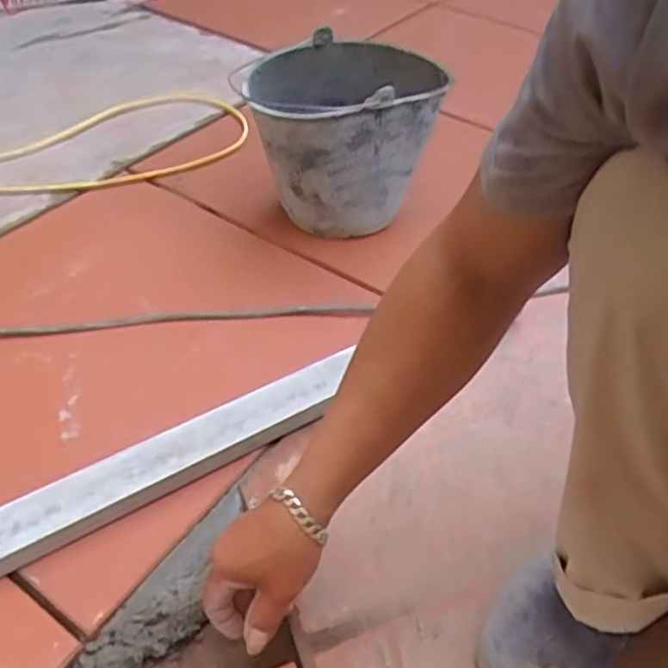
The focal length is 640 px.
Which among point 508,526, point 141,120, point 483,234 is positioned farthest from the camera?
point 141,120

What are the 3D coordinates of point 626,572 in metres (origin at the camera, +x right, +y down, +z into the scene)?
(0.202, 0.164, 0.442)

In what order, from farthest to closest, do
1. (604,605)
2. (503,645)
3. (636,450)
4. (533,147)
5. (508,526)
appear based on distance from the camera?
(508,526), (503,645), (604,605), (636,450), (533,147)

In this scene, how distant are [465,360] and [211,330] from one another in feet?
1.366

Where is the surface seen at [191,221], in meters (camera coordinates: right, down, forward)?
(-0.212, -0.167, 0.953)

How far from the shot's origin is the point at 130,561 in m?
0.610

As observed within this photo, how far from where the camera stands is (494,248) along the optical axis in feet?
1.337

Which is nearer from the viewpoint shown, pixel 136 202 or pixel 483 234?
pixel 483 234

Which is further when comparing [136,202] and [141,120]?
[141,120]

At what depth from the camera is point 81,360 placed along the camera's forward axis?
740 millimetres

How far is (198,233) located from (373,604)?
0.598 m

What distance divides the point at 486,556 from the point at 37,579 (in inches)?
15.87

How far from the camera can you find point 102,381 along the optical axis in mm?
749

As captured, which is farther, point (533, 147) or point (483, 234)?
point (483, 234)

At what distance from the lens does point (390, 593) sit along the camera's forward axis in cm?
56.7

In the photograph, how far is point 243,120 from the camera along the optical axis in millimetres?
1167

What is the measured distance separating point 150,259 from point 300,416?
394mm

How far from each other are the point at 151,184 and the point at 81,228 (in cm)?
13.6

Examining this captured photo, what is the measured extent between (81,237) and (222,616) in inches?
24.93

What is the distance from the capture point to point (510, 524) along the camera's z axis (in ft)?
2.032

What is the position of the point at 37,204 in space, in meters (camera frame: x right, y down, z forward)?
(-0.439, -0.192, 0.948)

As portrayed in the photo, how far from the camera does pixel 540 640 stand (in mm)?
504

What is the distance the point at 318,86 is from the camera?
0.926 metres
